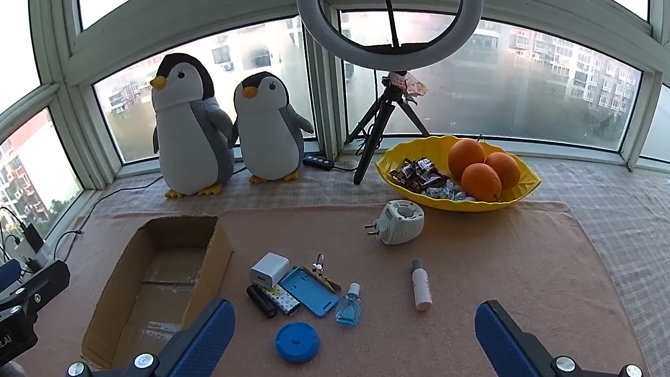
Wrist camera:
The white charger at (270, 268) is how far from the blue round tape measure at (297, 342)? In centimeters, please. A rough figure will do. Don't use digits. ten centimetres
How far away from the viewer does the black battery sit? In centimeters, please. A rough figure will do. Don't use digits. thirty-four centimetres
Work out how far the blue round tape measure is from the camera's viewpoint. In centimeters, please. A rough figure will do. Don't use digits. twenty-nine centimetres
